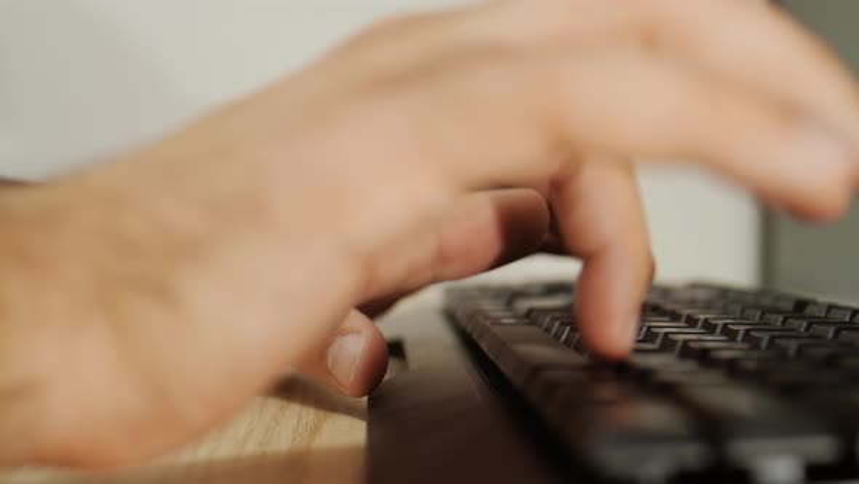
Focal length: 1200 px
If I'm looking through this camera, how far away is the keyboard key @ (709, 347) in mm? Digits only.
Answer:
255
